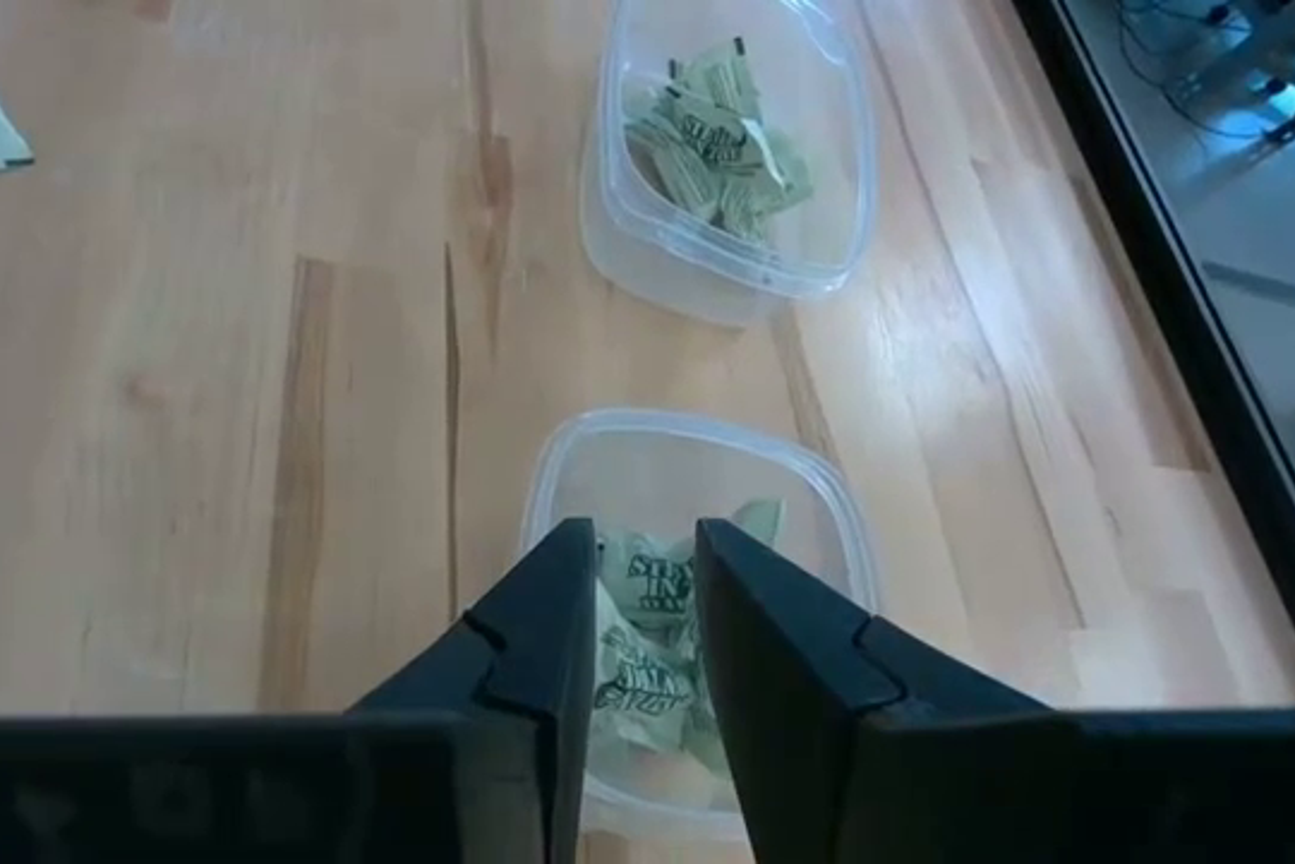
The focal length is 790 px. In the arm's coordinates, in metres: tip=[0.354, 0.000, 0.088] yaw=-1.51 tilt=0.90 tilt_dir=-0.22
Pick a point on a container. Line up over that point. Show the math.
Container: at (643, 469)
Spot straight below the gripper: (498, 682)
Gap right in the picture ≈ 0.022 m
Gap up in the picture ≈ 0.042 m
Picture right, in the arm's axes = (cos(yaw), sin(yaw)) = (cos(-1.51), sin(-1.51)) = (0.061, -0.998)
Picture up, in the arm's axes = (-sin(yaw), cos(yaw)) = (0.998, 0.061)
Move = gap right × picture right + gap up × picture up = 0.022 × (0.061, -0.998) + 0.042 × (0.998, 0.061) = (0.043, -0.019) m
Goal = tip + move = (0.354, 0.000) + (0.043, -0.019) = (0.397, -0.019) m
Length of the move = √(0.043² + (-0.019)²) = 0.047 m
Lined up before moving (within 0.02 m)? 0.047 ≥ 0.02, so no
